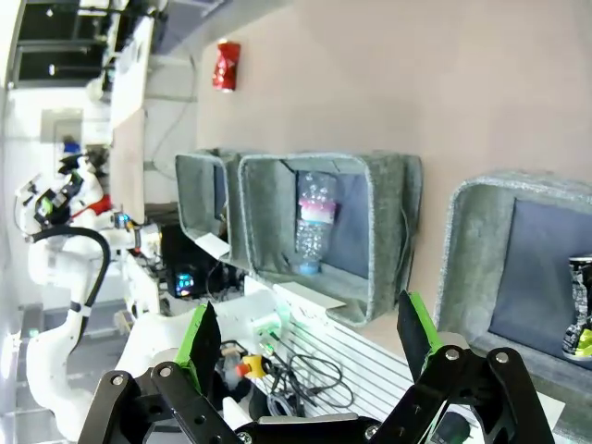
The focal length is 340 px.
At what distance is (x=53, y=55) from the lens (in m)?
3.776

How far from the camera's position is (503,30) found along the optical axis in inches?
11.63

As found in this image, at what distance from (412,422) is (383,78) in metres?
0.472

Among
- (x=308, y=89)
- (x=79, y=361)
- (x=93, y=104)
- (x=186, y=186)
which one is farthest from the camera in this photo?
(x=93, y=104)

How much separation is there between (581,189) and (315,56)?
1.574ft

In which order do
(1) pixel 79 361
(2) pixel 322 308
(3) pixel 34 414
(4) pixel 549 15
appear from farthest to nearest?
1. (1) pixel 79 361
2. (3) pixel 34 414
3. (2) pixel 322 308
4. (4) pixel 549 15

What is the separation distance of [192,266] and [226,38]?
5.730 ft

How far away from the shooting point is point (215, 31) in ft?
8.525

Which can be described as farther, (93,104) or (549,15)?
(93,104)

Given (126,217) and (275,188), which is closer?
(275,188)

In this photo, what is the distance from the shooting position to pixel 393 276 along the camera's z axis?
16.97 inches

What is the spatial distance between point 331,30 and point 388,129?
0.723ft

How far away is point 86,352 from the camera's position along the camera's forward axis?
11.631ft

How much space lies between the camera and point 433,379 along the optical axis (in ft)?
0.297

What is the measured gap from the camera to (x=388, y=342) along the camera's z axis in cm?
48.9

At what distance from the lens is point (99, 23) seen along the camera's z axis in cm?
404.2

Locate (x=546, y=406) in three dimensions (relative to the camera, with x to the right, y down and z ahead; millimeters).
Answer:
(257, 183, 242)

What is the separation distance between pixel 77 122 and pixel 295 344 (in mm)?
5201

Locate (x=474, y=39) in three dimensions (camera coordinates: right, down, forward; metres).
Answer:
(0.219, -0.233, 0.329)

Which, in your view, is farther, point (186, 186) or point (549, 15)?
point (186, 186)

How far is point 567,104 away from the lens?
258 millimetres

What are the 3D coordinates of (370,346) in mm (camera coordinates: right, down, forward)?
(162, 258, 697)

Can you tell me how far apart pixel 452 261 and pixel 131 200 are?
5.772 ft
